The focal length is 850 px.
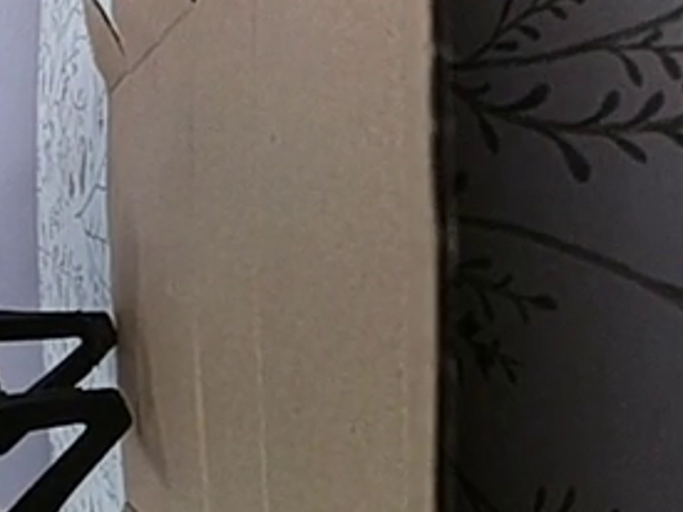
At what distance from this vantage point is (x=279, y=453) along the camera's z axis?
17.1cm

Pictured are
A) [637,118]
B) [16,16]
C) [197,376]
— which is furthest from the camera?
[16,16]

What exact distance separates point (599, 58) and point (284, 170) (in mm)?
84

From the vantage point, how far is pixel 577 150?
0.307ft

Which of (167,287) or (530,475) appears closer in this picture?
(530,475)

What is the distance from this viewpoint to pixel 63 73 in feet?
1.707

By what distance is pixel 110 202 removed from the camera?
0.352 m

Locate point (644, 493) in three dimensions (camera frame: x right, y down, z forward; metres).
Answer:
(0.032, 0.025, 0.084)

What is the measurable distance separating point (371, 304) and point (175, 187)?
0.133 m

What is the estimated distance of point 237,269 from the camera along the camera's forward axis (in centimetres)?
19.4

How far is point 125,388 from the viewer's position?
1.104 feet

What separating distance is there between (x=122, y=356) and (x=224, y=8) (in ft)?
0.611

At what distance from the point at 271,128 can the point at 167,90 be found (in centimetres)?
9.6

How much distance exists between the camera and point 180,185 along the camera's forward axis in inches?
9.45

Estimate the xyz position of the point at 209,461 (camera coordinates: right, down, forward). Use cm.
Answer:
(-3.6, 5.5, 22.6)

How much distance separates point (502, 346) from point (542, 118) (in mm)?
30

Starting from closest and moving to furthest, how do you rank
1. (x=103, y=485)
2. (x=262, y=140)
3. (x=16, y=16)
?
(x=262, y=140), (x=103, y=485), (x=16, y=16)

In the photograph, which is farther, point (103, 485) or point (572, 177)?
point (103, 485)

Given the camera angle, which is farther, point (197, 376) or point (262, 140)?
point (197, 376)

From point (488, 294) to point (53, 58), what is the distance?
54.2cm

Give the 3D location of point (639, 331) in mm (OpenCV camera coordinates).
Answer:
(31, 8, 85)

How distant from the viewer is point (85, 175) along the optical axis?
1.405 ft

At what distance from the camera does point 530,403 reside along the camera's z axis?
0.102 meters
